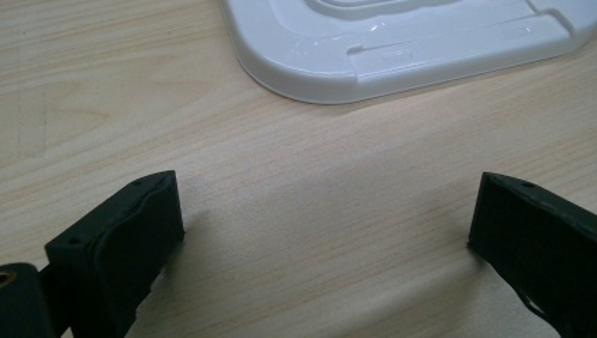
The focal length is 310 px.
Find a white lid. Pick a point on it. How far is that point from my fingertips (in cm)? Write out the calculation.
Where the fingertips would meet: at (324, 189), depth ≈ 11.4 cm
White lid: at (328, 51), depth ≈ 11.7 cm
Ahead = object depth - fingertip depth = 11.7 - 11.4 = 0.3 cm
Right of the fingertips ≈ 0.2 cm
Down from the fingertips ≈ -5.3 cm
Distance = sqrt(ahead^2 + right^2 + down^2) = sqrt(0.3^2 + 0.2^2 + (-5.3)^2) = 5.3 cm
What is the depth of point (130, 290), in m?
0.07
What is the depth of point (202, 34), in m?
0.14
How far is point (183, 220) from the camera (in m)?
0.10
